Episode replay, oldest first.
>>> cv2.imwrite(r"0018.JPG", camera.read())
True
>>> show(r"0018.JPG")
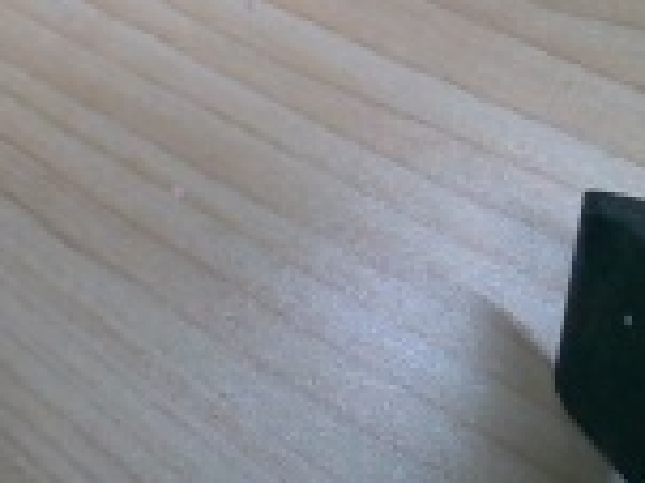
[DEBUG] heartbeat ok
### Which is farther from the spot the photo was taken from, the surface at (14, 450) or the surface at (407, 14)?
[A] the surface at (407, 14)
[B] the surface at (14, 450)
[A] the surface at (407, 14)

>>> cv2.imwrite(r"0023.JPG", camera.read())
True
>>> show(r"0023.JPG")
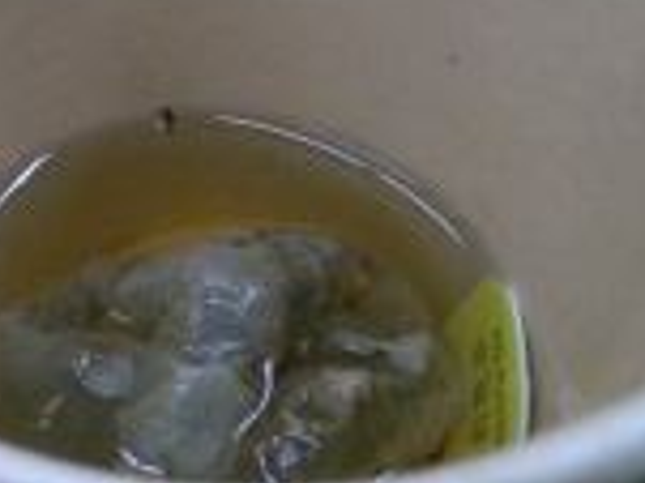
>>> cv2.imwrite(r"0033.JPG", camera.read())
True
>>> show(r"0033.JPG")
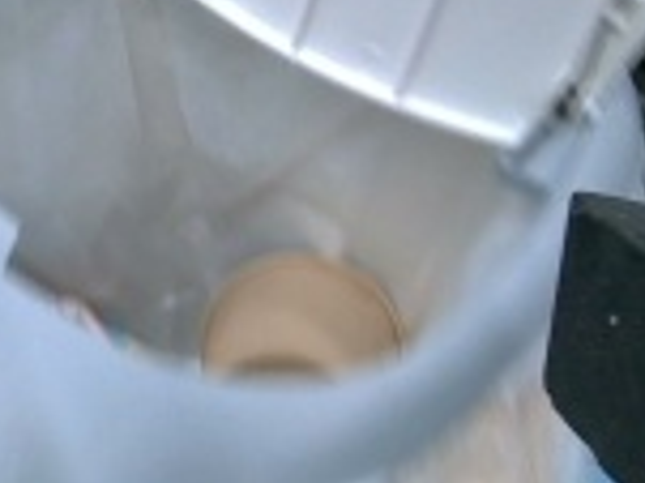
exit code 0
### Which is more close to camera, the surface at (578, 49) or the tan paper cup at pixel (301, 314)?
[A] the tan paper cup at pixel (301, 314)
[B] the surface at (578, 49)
[B] the surface at (578, 49)

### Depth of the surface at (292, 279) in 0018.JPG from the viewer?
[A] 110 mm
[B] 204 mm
[A] 110 mm

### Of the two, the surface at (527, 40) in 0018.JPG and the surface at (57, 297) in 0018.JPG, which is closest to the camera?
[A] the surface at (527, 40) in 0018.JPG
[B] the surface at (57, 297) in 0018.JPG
[B] the surface at (57, 297) in 0018.JPG

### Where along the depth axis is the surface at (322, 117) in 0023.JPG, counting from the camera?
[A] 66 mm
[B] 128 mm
[B] 128 mm

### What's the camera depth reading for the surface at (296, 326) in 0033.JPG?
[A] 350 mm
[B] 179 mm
[A] 350 mm

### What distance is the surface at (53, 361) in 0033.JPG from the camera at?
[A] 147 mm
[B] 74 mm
[A] 147 mm

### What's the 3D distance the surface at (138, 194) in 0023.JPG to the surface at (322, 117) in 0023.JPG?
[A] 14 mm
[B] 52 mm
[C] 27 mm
[C] 27 mm

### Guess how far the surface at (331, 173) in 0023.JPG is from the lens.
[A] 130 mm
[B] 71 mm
[A] 130 mm

